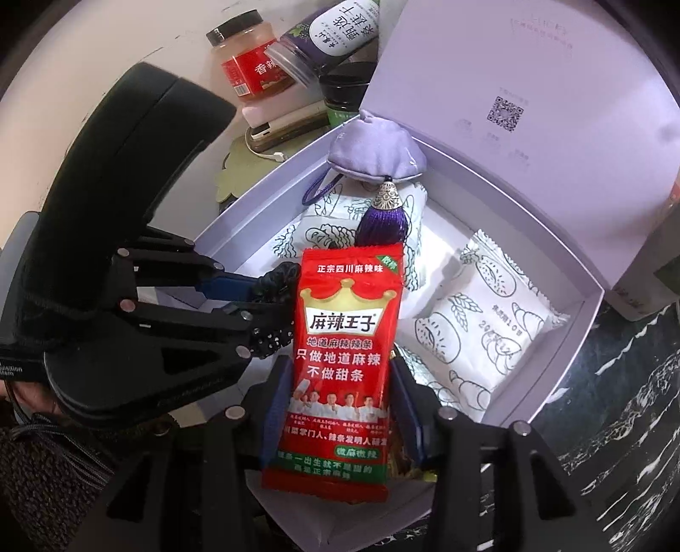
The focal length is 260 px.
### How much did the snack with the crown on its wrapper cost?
Can't tell from the photo.

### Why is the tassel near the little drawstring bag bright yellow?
The tassel is actually purple, not yellow.

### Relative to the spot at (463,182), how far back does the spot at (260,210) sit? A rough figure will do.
It's 31 mm deeper.

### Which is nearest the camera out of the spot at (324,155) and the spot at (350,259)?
Should be the spot at (350,259).

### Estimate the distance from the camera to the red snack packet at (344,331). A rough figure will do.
I'd say 118 mm.

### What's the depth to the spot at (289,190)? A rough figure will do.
201 mm, roughly.

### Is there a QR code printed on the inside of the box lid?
Yes, there is a QR code on the lid.

